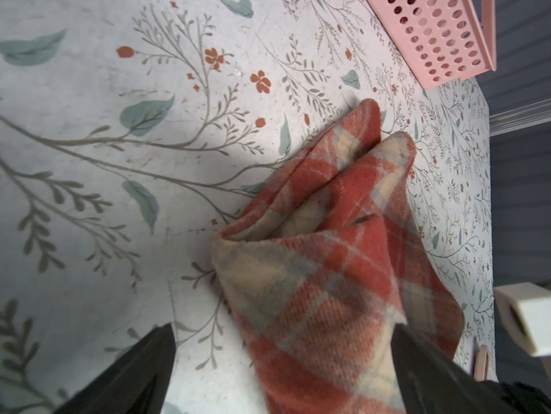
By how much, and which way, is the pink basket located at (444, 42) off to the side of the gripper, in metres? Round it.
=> 0.20 m to the right
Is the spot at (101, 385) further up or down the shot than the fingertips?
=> down
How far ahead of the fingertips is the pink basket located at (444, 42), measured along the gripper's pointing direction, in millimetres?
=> around 279 mm
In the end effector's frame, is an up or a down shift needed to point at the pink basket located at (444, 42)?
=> up
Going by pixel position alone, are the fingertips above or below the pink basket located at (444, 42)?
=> below
